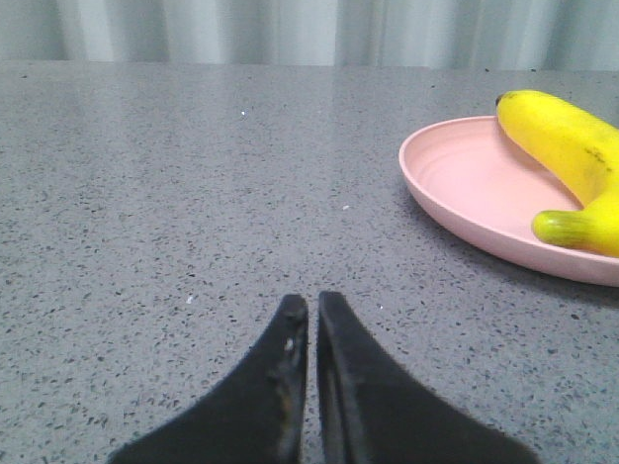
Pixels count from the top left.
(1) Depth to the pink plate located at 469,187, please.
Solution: about 33 centimetres
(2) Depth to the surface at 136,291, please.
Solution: about 23 centimetres
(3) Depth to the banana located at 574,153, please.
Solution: about 29 centimetres
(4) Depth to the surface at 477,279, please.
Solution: about 25 centimetres
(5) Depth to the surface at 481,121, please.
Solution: about 37 centimetres
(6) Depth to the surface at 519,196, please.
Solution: about 32 centimetres
